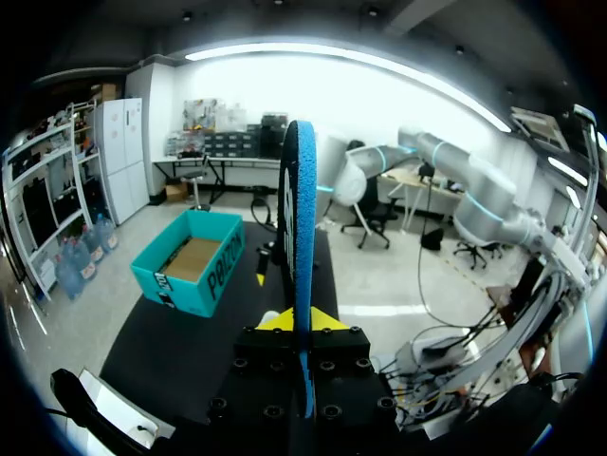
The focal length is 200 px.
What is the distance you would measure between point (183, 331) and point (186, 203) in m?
2.963

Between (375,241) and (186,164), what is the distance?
11.349 ft

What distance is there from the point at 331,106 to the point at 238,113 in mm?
1400

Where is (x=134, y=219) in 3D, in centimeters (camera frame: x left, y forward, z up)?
(264.6, 227.7, 20.8)

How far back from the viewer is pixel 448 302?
64.66 inches

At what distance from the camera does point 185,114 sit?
2.613 meters

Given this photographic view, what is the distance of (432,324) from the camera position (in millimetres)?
1412

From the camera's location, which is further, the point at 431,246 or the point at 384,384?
the point at 431,246

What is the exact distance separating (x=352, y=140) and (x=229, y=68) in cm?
242.1

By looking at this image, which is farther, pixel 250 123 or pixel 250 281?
pixel 250 123

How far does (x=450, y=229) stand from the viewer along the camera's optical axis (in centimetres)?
320.8

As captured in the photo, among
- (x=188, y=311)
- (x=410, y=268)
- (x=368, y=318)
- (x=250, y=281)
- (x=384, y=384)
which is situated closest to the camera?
(x=188, y=311)

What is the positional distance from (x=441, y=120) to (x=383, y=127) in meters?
1.202

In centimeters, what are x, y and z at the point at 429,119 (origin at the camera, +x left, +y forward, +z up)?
(-214.0, 253.4, 195.5)

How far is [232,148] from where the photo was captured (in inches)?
101.71

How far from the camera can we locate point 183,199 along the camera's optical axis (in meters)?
2.964

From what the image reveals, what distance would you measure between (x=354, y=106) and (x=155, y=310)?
331.5 centimetres

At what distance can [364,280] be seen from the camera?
1879 millimetres

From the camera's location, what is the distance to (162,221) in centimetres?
234.3

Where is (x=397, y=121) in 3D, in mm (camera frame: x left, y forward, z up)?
(-1524, 2642, 1828)

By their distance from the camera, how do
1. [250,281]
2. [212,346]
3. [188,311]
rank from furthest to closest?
[250,281] → [188,311] → [212,346]

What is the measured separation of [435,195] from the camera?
3224 mm

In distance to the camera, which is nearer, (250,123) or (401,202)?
(250,123)
